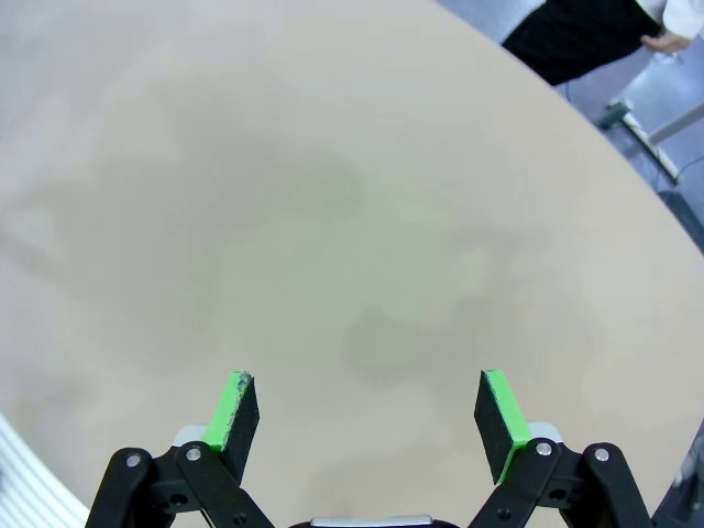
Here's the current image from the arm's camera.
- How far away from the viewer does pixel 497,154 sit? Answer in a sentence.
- From where the picture was taken, pixel 497,154 is about 31.5 centimetres away.
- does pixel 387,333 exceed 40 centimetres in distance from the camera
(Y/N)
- N.
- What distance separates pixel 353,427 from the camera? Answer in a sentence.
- From the viewpoint of this photo, pixel 353,427 is 27.9 centimetres away.
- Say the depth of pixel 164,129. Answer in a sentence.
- The estimated depth of pixel 164,129 from the camera is 29.2 centimetres.
